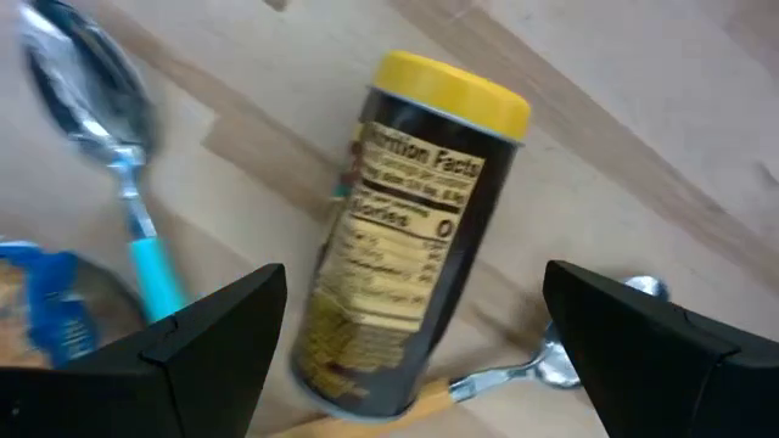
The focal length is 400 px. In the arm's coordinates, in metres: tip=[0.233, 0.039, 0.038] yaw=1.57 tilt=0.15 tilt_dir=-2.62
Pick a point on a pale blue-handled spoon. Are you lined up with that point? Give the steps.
Pale blue-handled spoon: at (85, 77)
Where the gripper would land: (425, 274)
Offset right in the image ≈ -0.118 m
Offset up in the image ≈ 0.059 m
Image right, in the arm's axes = (cos(yaw), sin(yaw)) = (cos(1.57), sin(1.57)) = (0.001, 1.000)
Image up, in the arm's axes = (-sin(yaw), cos(yaw)) = (-1.000, 0.001)
Move = offset right × image right + offset up × image up = -0.118 × (0.001, 1.000) + 0.059 × (-1.000, 0.001) = (-0.059, -0.118) m
Goal = tip + move = (0.233, 0.039) + (-0.059, -0.118) = (0.174, -0.079) m
Length of the move = √((-0.059)² + (-0.118)²) = 0.132 m
Lined up (within 0.02 m)? 0.132 ≥ 0.02, so no
